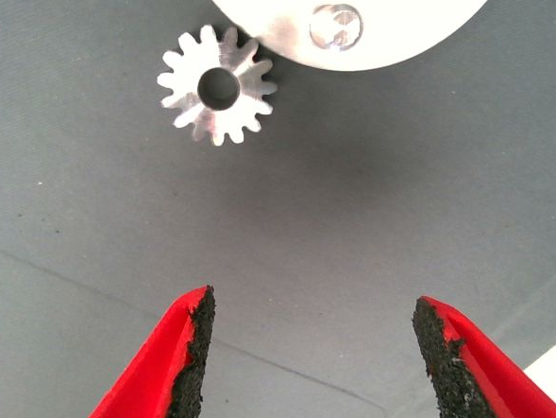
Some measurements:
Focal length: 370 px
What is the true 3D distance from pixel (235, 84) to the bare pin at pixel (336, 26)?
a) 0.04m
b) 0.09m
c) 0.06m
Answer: a)
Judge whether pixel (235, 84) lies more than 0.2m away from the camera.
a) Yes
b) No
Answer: b)
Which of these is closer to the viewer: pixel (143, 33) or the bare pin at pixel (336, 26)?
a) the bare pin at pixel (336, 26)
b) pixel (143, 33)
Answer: a)
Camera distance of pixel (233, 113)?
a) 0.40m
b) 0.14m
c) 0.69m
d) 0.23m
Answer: b)
